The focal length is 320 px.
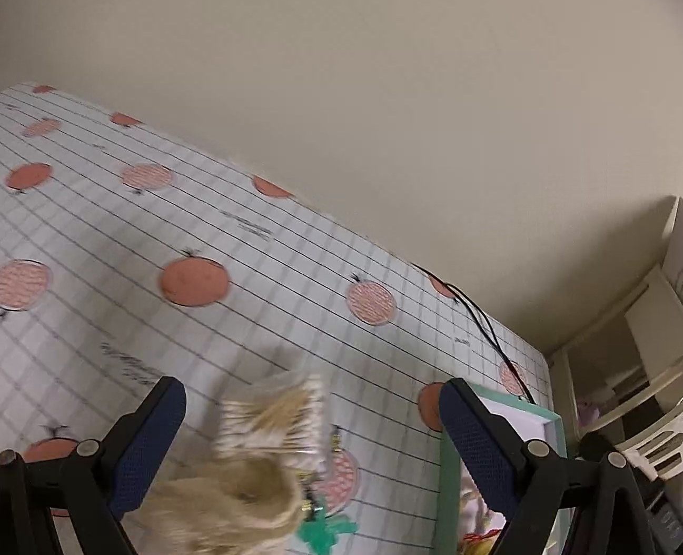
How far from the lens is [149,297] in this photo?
0.25m

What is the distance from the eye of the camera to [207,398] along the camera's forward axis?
0.725ft

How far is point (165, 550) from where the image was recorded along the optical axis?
4.83 inches

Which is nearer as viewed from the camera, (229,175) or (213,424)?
(213,424)

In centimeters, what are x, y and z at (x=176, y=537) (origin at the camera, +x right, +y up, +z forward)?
(-9.5, -15.6, 12.8)

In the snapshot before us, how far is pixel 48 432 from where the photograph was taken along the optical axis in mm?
136

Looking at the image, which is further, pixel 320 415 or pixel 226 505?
pixel 320 415

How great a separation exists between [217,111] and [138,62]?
0.20m

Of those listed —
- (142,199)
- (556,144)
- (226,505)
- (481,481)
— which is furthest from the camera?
(556,144)

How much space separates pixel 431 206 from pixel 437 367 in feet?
0.80

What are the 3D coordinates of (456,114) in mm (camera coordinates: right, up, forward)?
(161, 222, 381)

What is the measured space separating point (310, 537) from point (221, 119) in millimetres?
542

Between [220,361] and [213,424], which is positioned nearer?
[213,424]

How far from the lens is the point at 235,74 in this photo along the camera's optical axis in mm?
401

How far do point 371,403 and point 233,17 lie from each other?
1.772 feet

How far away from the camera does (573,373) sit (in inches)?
22.29

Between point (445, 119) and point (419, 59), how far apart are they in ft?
0.29

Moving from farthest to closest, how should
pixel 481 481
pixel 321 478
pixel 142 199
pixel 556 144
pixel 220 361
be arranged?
pixel 556 144 → pixel 142 199 → pixel 220 361 → pixel 321 478 → pixel 481 481

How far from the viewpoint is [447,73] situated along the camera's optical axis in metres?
0.35

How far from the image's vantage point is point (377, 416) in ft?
0.93

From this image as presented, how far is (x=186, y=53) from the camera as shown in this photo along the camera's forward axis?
384mm

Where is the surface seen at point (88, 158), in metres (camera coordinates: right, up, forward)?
(-0.330, 0.165, 0.310)

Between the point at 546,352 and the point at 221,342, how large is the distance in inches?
25.22
